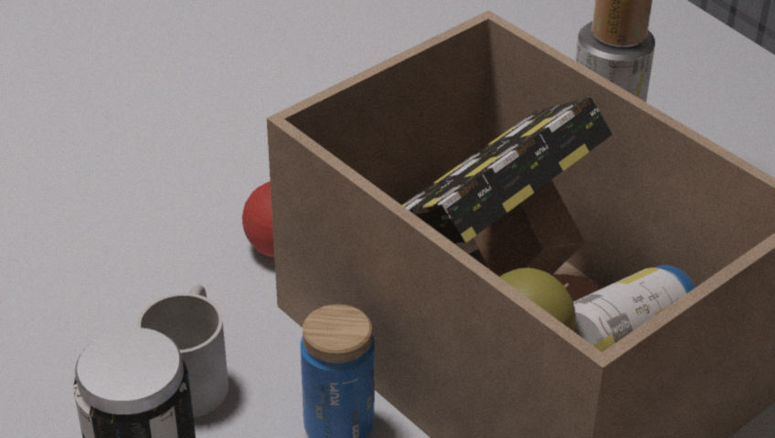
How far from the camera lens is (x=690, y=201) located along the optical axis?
1.222 meters

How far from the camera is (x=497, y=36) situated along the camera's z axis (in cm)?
132.6

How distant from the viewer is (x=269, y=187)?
1371 mm

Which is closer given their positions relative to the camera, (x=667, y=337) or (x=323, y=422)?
(x=667, y=337)

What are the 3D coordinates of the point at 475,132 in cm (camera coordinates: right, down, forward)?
(8.6, -8.4, 140.5)

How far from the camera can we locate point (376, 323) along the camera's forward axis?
3.976 feet

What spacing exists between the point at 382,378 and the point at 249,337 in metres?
0.144

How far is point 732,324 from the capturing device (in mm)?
1106

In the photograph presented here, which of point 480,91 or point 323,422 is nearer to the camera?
point 323,422

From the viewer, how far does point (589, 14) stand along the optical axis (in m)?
1.740

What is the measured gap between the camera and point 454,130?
4.525ft

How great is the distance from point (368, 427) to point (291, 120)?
0.878 feet

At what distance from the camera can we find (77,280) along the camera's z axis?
1.373 metres

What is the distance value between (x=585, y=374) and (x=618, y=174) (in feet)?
1.037

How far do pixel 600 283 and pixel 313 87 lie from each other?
0.436m

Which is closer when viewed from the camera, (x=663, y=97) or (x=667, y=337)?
(x=667, y=337)

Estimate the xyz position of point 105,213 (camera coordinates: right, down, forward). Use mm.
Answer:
(-284, -5, 1448)
